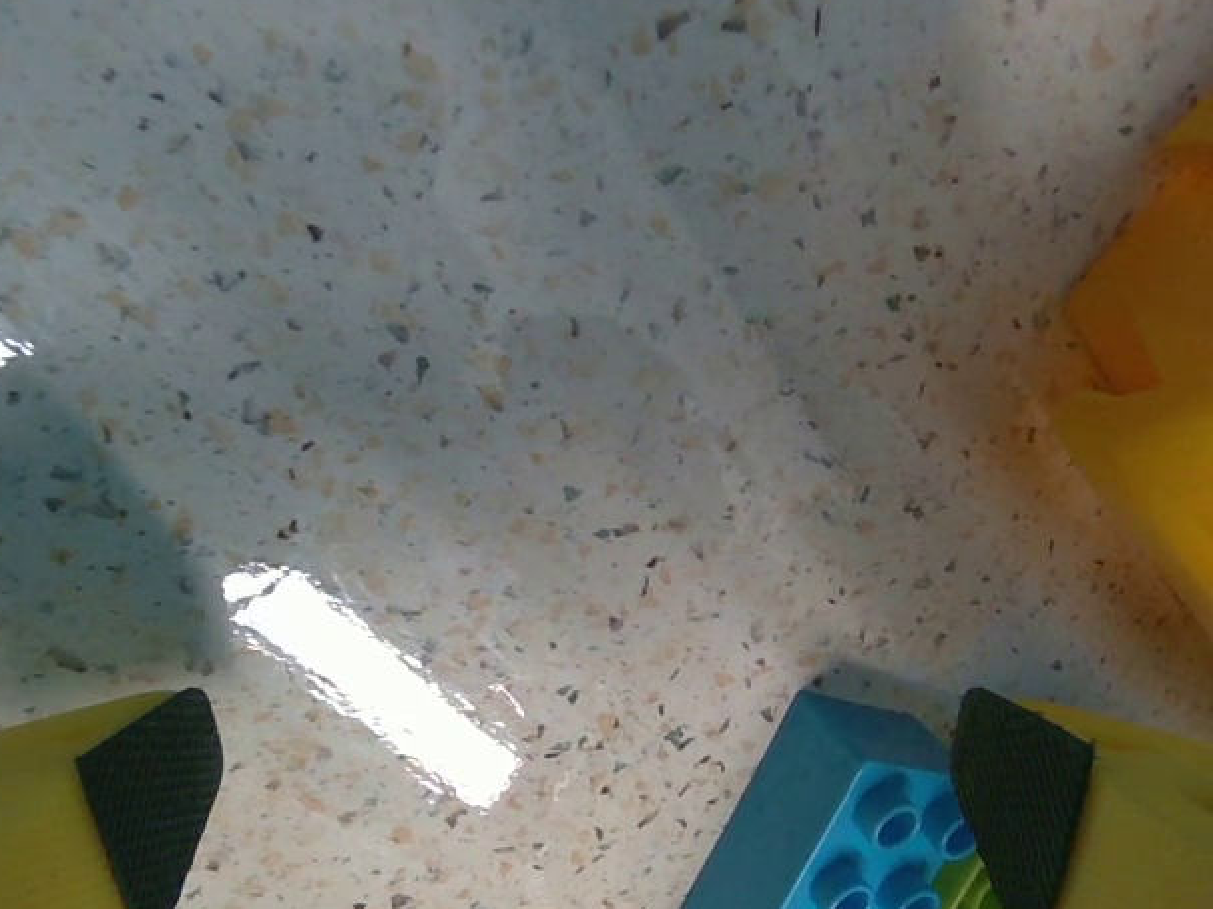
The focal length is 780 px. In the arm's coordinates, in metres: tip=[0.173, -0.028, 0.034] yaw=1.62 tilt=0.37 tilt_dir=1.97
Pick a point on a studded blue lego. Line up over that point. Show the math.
Studded blue lego: at (843, 830)
Spot straight below the gripper: (527, 623)
Gap right in the picture ≈ 0.047 m
Gap up in the picture ≈ -0.038 m
Picture right, in the arm's axes = (cos(yaw), sin(yaw)) = (cos(1.62), sin(1.62)) = (-0.049, 0.999)
Picture up, in the arm's axes = (-sin(yaw), cos(yaw)) = (-0.999, -0.049)
Move = gap right × picture right + gap up × picture up = 0.047 × (-0.049, 0.999) + (-0.038) × (-0.999, -0.049) = (0.036, 0.049) m
Target = tip + move = (0.173, -0.028) + (0.036, 0.049) = (0.209, 0.021) m
Distance to move = √(0.036² + 0.049²) = 0.061 m
Lined up to begin with (within 0.02 m)? 0.061 ≥ 0.02, so no
